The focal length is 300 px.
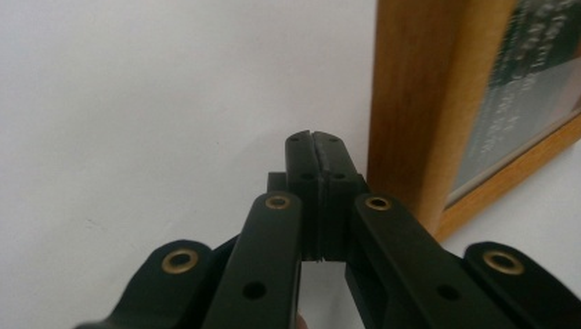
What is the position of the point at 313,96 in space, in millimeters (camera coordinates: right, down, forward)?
(11, -32, 139)

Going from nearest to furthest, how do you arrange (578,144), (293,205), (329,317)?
(293,205)
(329,317)
(578,144)

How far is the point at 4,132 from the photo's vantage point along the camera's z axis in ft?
0.38

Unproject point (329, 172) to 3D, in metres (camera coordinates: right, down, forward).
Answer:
(0.011, 0.002, 0.082)

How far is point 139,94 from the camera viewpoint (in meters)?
0.13

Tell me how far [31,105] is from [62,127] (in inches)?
0.70

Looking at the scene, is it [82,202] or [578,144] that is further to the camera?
[578,144]

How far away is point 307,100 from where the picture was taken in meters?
0.14

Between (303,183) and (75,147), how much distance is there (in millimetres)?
94

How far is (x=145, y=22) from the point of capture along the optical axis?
148mm

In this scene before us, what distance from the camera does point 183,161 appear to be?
118mm

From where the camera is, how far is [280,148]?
12.5cm

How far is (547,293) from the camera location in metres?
0.05

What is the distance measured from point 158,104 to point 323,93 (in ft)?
0.24

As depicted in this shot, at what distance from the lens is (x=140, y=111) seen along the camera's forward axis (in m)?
0.12

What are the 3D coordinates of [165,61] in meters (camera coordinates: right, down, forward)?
(-0.058, -0.048, 0.138)

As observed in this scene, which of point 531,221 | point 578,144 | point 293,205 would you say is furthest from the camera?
point 578,144

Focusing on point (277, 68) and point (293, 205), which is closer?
point (293, 205)

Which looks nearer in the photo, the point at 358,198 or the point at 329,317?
the point at 358,198

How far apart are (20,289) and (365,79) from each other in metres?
0.15

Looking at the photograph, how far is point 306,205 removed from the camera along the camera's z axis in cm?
7.9

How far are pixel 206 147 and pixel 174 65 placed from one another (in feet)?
0.15

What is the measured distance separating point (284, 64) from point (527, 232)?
0.13 m
